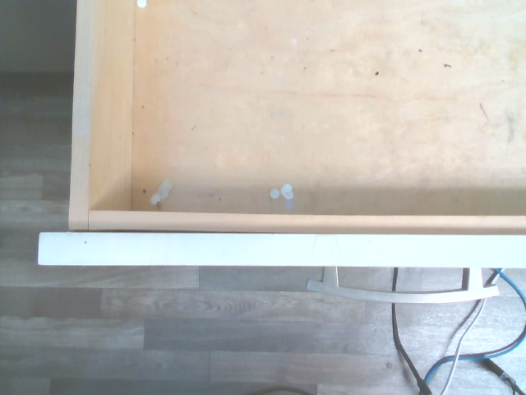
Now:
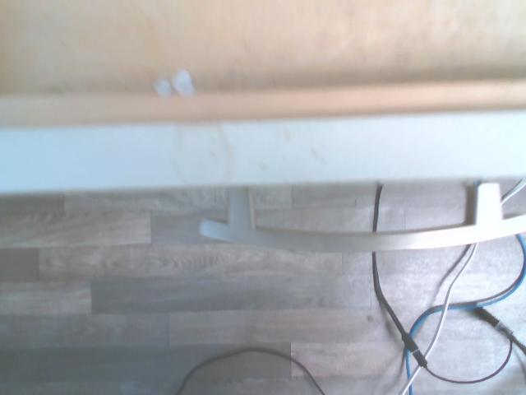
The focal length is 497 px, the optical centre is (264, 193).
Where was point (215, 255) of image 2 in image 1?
[253, 301]
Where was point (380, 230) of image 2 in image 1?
[400, 286]
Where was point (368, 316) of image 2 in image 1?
[387, 363]
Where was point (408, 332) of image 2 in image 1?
[422, 378]
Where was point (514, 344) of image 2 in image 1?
[516, 393]
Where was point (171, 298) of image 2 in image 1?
[213, 338]
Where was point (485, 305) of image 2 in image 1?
[492, 357]
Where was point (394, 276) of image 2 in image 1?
[411, 327]
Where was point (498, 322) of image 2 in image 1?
[503, 372]
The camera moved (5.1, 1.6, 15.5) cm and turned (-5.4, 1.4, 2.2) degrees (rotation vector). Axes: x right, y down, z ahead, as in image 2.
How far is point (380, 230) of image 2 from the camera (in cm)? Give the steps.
In image 1: (400, 286)
Lens distortion: small
With the camera's turn undone = (400, 286) rotated by (5.4, -1.4, -2.2) degrees = (388, 233)
Parallax in x = 388 - 380 = 8 px, too small to triangulate
Depth by eye ≈ 95.5 cm
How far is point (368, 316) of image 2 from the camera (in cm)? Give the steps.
In image 1: (387, 363)
Lens distortion: small
With the camera's turn undone = (387, 363) rotated by (5.4, -1.4, -2.2) degrees = (376, 307)
Parallax in y = 307 - 316 = -9 px, too small to triangulate
Depth by eye ≈ 95.7 cm
